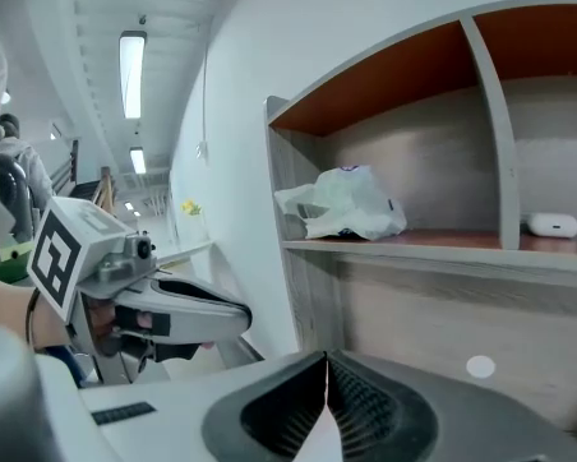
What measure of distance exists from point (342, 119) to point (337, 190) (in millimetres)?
184

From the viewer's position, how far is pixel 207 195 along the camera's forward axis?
1.325 m

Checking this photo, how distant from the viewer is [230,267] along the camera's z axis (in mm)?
1131

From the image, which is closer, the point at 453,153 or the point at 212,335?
the point at 212,335

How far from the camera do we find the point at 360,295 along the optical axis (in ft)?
1.188

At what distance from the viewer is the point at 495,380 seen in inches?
5.33

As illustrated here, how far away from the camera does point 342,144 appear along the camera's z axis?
360 millimetres

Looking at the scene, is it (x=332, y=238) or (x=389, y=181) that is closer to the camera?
(x=332, y=238)

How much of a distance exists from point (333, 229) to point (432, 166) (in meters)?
0.177

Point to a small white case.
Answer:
(550, 227)

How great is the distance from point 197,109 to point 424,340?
1909 mm

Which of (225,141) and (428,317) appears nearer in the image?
(428,317)

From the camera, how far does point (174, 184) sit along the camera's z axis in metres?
3.278

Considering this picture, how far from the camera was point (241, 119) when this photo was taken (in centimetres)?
74.3

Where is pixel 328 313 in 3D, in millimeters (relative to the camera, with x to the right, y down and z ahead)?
(83, 180, 389)

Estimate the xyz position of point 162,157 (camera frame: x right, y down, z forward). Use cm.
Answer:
(-273.5, -160.1, 391.8)

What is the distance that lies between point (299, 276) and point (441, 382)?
30.7cm

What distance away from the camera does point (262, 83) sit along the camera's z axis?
1.944 feet
